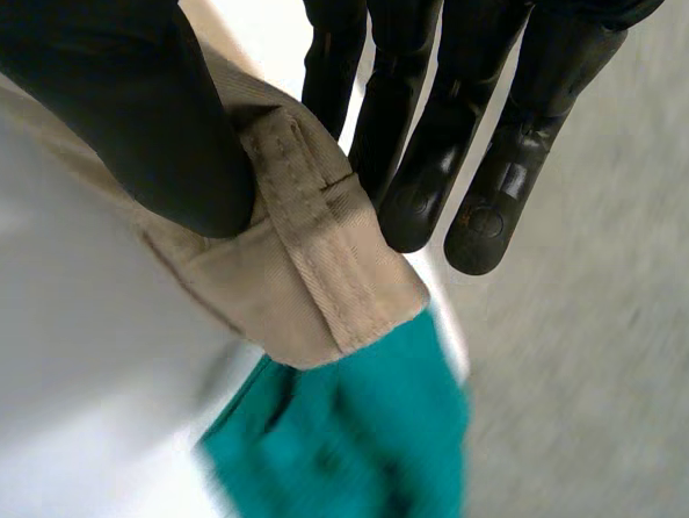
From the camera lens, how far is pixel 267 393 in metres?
0.250

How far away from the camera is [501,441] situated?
25.94 inches

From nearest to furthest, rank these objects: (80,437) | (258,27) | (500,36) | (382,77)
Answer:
(500,36) → (382,77) → (80,437) → (258,27)

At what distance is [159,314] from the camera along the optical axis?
0.227 meters

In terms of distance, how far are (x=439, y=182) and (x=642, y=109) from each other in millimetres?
509

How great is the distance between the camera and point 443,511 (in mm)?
228

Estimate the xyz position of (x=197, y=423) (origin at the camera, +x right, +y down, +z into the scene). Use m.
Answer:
(-0.073, 0.082, 0.225)

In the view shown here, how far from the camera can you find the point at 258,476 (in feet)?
0.718

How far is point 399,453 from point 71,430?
14.8 centimetres

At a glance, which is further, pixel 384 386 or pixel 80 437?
pixel 384 386

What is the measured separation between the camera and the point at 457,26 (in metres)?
0.109

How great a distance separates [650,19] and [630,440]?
49.7 centimetres

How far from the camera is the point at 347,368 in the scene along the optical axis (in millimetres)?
227

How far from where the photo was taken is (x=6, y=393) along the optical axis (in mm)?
161

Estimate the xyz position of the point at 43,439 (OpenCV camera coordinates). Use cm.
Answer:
(-11.2, 6.7, 16.6)

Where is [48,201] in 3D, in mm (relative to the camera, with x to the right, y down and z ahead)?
(-130, -25, 197)

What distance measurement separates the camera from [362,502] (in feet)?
0.748

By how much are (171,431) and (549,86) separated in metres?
0.205

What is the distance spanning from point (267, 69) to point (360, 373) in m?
0.299

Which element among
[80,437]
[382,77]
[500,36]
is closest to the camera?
[500,36]

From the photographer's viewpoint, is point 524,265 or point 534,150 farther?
point 524,265

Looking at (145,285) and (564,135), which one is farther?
(564,135)

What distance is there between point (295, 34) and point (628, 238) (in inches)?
17.44
